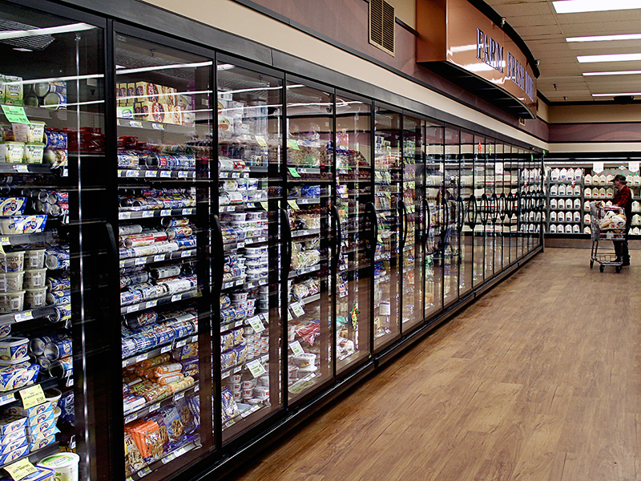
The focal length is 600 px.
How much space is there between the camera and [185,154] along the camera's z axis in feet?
9.75

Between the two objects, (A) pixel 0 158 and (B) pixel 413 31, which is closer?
(A) pixel 0 158

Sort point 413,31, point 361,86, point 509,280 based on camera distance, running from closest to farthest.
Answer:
point 361,86 → point 413,31 → point 509,280

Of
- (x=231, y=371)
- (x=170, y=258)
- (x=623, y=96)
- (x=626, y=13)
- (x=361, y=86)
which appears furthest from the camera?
(x=623, y=96)

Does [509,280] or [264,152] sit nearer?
[264,152]

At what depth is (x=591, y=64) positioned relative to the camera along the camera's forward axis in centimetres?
1048

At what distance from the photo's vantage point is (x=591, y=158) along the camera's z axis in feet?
50.7

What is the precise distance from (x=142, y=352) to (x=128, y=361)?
0.34 ft

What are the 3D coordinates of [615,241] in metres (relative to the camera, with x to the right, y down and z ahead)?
(5.62, 0.02, 11.25)

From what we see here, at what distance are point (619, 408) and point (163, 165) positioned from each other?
345cm

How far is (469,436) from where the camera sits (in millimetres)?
3643

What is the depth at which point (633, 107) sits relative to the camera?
15287 mm

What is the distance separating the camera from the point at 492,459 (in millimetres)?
3330

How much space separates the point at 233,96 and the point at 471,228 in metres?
5.48

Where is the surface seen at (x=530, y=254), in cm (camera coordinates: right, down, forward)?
(451, 30, 1275)

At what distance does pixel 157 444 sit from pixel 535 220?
41.8 feet

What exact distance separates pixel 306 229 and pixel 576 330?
3.83 meters

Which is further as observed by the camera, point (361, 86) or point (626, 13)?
point (626, 13)

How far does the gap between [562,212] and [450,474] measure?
1354cm

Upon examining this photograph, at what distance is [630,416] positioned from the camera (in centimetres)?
395

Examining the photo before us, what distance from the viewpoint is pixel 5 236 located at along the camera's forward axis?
2131 millimetres

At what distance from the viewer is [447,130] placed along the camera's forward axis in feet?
23.5

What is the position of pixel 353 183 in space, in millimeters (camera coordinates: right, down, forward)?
(270, -459, 4836)
